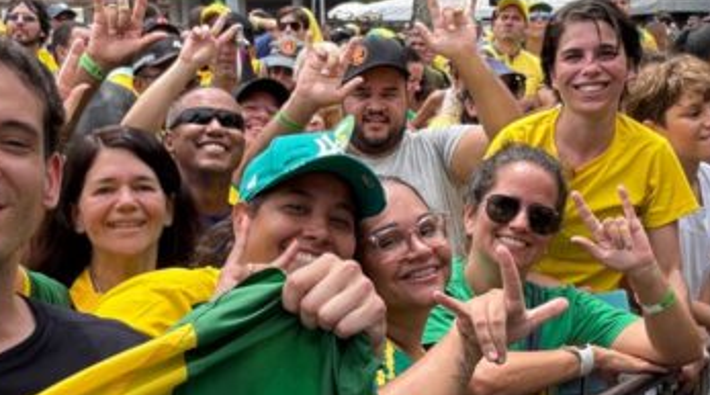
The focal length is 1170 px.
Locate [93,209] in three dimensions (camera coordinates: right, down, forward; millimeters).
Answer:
(-791, 38, 3575)

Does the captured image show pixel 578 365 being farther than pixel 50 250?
No

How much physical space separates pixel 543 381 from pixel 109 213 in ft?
4.70

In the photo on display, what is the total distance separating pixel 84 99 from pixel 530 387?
2566 mm

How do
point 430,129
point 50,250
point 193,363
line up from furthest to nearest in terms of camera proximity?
point 430,129
point 50,250
point 193,363

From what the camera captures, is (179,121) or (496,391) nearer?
(496,391)

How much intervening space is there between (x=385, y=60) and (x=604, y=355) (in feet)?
7.84

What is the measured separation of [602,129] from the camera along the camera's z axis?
14.9ft

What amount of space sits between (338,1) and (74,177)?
56.2 metres

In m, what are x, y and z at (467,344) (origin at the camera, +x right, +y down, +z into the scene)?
(0.24, 0.31, 2.45)

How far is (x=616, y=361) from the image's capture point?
3.20 metres

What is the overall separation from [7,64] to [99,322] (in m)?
0.56

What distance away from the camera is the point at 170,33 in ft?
26.8

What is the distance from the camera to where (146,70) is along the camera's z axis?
711 centimetres

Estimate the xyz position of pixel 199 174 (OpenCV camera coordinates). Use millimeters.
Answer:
(-616, -88, 4685)

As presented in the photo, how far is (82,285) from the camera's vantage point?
3.65m

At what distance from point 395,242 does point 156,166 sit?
944 mm

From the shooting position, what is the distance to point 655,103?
5.33m

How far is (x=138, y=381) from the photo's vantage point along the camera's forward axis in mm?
1980

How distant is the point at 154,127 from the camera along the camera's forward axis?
500cm

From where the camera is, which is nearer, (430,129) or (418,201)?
(418,201)

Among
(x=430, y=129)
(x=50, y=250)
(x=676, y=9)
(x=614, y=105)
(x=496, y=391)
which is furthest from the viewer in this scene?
(x=676, y=9)

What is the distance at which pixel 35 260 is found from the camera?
367 cm
